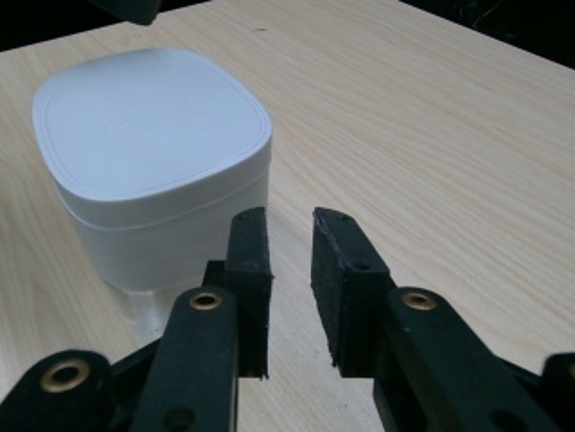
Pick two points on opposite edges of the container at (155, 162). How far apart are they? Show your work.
Actual size ≈ 7.1 cm
Opposite edges: (73, 220), (272, 123)
Apparent size = √((272 - 73)² + (220 - 123)²) = 221 px
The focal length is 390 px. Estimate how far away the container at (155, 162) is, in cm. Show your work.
Distance from the camera = focal length · actual size / apparent size = 390 · 7.1 / 221 = 12.5 cm
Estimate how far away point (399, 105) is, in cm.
35.1
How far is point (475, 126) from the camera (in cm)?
33.3
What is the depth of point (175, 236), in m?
0.126
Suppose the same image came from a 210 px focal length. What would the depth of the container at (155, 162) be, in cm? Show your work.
Distance from the camera = focal length · actual size / apparent size = 210 · 7.1 / 221 = 6.7 cm
